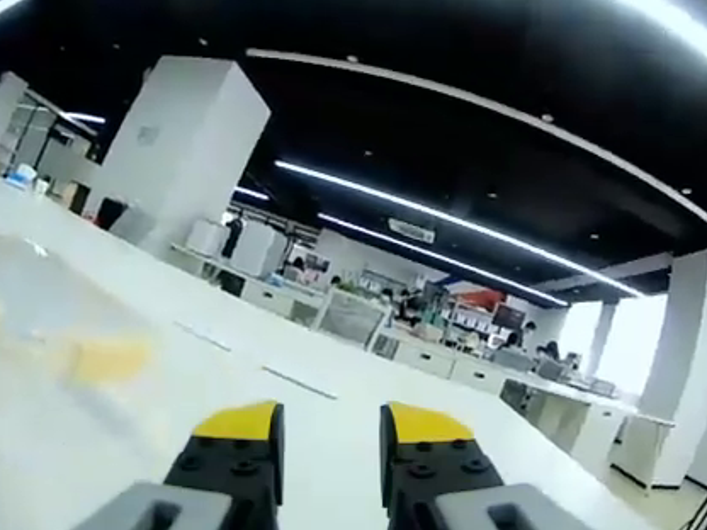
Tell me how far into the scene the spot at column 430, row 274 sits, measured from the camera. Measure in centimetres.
Maybe 488.2 cm.
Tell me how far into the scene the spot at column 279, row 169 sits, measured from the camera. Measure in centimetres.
Maybe 487.9 cm.
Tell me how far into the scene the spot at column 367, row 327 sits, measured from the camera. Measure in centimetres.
Maybe 233.3 cm.
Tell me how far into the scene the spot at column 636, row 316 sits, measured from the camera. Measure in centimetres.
Maybe 417.3 cm.
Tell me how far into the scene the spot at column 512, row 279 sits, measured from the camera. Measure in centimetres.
Maybe 491.0 cm.
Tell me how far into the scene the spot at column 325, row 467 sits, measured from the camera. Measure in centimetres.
Maybe 27.4 cm.
